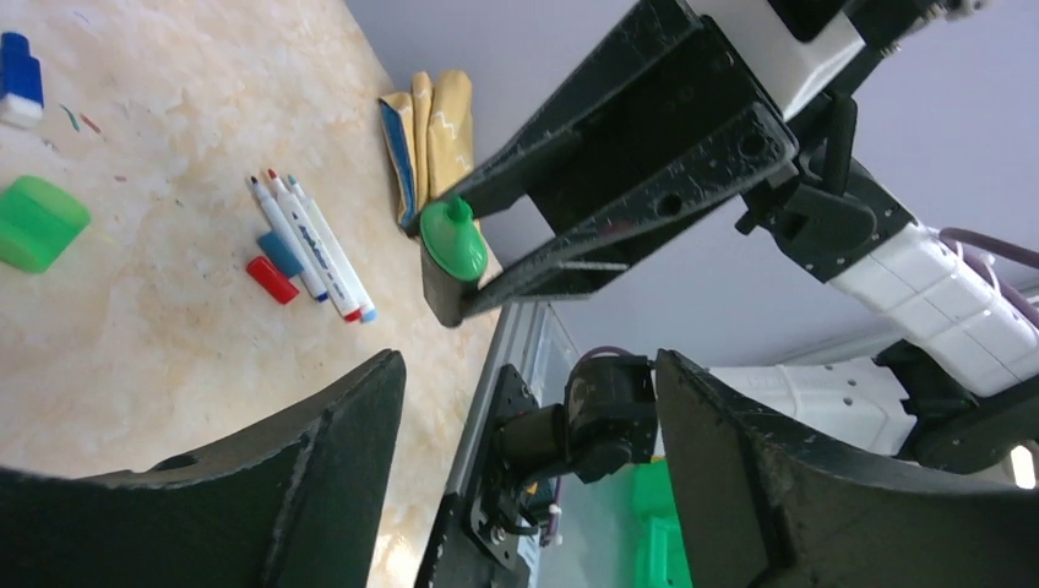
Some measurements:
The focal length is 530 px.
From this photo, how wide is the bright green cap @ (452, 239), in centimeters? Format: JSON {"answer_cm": 1.6}
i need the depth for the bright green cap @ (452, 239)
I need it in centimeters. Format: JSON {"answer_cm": 15.3}
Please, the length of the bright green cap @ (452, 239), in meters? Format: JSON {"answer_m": 0.026}
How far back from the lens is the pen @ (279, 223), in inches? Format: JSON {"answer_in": 13.0}
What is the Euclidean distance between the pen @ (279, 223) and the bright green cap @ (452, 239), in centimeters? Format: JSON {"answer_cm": 22.3}
